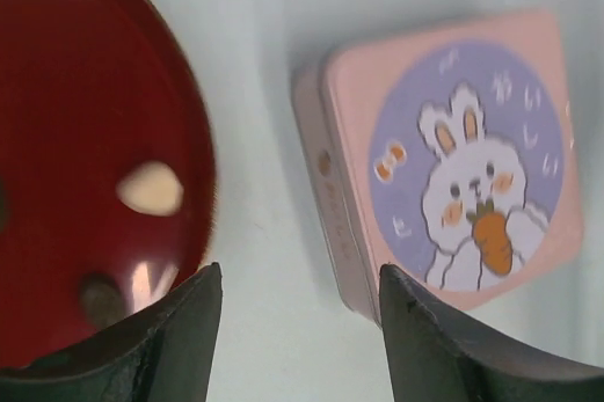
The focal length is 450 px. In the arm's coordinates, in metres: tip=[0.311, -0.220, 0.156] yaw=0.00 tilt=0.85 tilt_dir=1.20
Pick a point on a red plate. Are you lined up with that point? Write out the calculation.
Red plate: at (62, 72)
Spot straight below the gripper: (211, 227)
Gap right in the image ≈ -0.081 m
Gap up in the image ≈ 0.090 m
Image right, in the arm's axes = (cos(yaw), sin(yaw)) = (cos(0.00), sin(0.00)) = (1.000, 0.000)
Image up, in the arm's axes = (-sin(yaw), cos(yaw)) = (0.000, 1.000)
Move = gap right * image right + gap up * image up = -0.081 * (1.000, 0.000) + 0.090 * (0.000, 1.000) = (-0.081, 0.090) m
Target = tip + move = (0.311, -0.220) + (-0.081, 0.090) = (0.230, -0.130) m
Distance to move = sqrt((-0.081)^2 + 0.090^2) = 0.121 m
Lined up (within 0.02 m)? 0.121 >= 0.02, so no
